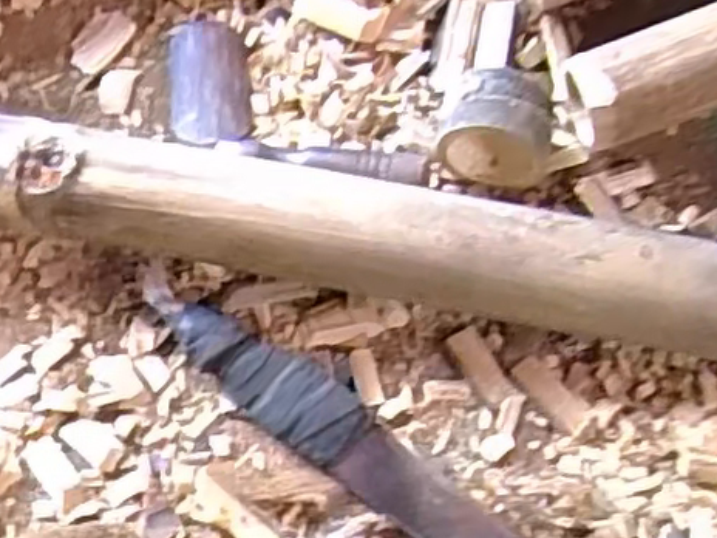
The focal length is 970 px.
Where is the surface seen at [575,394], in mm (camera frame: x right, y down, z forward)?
(107, 62, 477)

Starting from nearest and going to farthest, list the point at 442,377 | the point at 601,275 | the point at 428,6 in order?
the point at 601,275, the point at 442,377, the point at 428,6

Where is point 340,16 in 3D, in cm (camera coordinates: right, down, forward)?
(-1.0, -13.8, 53.7)

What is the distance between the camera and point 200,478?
1.532ft

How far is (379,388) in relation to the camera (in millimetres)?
478

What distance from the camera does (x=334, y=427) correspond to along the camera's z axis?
1.517ft

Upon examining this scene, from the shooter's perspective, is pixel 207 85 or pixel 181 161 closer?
pixel 181 161

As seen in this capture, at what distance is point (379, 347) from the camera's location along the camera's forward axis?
491mm

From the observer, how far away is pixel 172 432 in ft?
1.57

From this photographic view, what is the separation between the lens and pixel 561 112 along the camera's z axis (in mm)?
525

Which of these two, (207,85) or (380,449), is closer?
(380,449)

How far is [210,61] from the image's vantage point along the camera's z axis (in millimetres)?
538

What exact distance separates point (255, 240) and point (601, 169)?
0.630ft

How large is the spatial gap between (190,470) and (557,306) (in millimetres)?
191

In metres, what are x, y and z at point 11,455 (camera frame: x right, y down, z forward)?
(-0.168, 0.090, 0.471)

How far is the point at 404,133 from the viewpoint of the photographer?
522 mm

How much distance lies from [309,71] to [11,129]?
15.9 centimetres

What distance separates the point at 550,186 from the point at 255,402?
192 mm

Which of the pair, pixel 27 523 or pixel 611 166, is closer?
pixel 27 523

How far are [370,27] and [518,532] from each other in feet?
0.91

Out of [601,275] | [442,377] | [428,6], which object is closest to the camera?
[601,275]

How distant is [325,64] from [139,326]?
173mm

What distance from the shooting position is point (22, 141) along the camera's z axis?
0.46 meters
